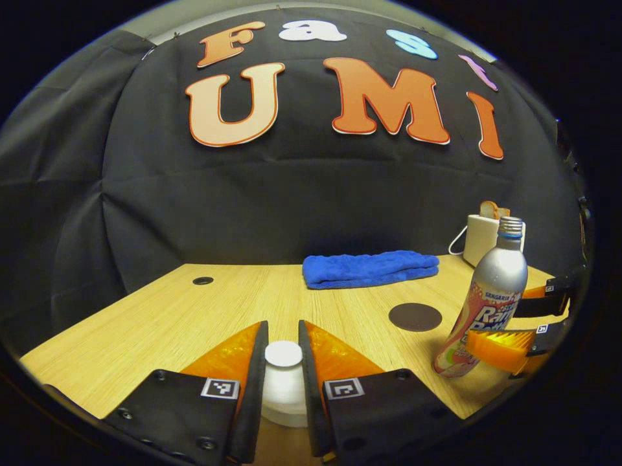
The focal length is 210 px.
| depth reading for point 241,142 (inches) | 21 |
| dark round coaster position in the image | 415,317 |
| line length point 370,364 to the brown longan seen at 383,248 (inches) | Not in the image |
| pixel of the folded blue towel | 368,268 |
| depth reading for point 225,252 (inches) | 25 |
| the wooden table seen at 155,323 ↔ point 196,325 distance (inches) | 3 |
